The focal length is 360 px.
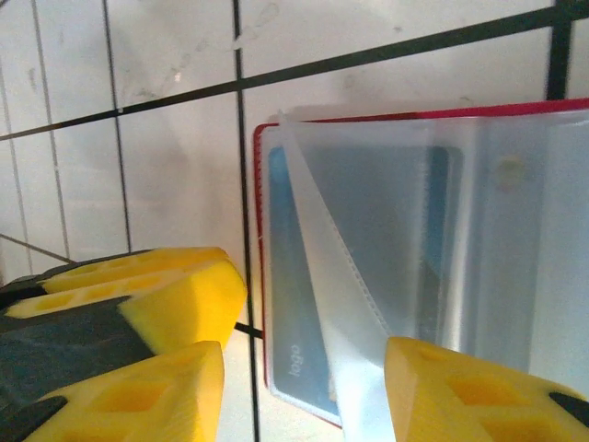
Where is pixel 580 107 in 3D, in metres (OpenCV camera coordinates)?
(0.059, -0.024, 0.075)

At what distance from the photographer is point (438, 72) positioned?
9.3cm

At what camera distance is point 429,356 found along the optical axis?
7.8cm

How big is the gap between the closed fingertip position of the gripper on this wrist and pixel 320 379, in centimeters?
4.6

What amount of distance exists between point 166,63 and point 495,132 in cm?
14.3

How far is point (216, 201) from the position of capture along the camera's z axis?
0.156m

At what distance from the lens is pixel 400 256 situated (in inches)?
3.97

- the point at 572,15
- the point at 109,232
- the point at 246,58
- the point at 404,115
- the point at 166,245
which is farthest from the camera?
the point at 109,232

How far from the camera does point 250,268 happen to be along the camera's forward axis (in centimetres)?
14.9

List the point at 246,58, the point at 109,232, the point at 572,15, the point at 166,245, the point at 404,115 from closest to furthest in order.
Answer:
the point at 572,15 < the point at 404,115 < the point at 246,58 < the point at 166,245 < the point at 109,232

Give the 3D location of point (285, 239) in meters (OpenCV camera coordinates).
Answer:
(-0.003, 0.005, 0.133)

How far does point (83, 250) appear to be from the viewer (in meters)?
0.258

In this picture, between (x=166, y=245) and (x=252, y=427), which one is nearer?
(x=252, y=427)

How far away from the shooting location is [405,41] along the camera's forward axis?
97 mm

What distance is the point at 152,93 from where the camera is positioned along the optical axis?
6.89 inches

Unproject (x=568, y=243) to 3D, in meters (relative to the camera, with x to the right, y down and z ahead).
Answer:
(0.055, 0.004, 0.073)

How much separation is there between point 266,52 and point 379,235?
0.076 m

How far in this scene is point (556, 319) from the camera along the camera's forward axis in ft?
0.249

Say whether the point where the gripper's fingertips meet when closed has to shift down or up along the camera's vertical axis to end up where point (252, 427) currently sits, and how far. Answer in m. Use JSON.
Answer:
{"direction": "down", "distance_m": 0.058}

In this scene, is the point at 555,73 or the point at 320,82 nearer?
the point at 555,73

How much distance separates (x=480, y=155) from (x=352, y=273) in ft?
0.162

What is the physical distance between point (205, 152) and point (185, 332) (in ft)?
0.272

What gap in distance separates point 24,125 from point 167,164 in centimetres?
20.8

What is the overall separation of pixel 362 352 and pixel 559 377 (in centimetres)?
5.0

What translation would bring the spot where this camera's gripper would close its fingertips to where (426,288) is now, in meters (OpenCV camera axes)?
(0.033, -0.017, 0.003)

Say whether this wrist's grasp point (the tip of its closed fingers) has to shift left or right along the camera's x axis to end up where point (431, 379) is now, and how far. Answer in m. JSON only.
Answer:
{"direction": "right", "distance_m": 0.024}

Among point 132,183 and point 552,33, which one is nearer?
point 552,33
